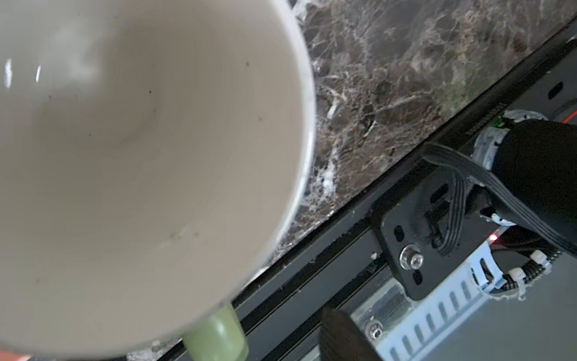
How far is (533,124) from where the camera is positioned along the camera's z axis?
24.9cm

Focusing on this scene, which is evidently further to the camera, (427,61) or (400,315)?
(400,315)

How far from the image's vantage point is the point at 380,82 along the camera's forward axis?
0.224 metres

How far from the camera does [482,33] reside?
0.251m

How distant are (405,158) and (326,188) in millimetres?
58

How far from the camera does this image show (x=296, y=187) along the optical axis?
85 mm

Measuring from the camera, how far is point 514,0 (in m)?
0.256

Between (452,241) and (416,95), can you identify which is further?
(452,241)

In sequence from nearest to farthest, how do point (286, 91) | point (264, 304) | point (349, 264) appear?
point (286, 91) → point (264, 304) → point (349, 264)

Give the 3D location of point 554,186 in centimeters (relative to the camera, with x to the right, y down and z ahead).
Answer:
(13.6, 0.0, 22.7)

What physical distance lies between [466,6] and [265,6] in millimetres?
211

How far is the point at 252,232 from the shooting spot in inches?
3.49

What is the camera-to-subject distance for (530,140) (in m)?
0.243

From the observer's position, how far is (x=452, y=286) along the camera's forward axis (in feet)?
0.967

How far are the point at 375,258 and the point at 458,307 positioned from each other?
85mm

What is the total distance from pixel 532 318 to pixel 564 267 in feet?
0.151

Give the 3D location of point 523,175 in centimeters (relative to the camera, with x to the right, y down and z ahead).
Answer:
(12.9, -0.5, 24.0)
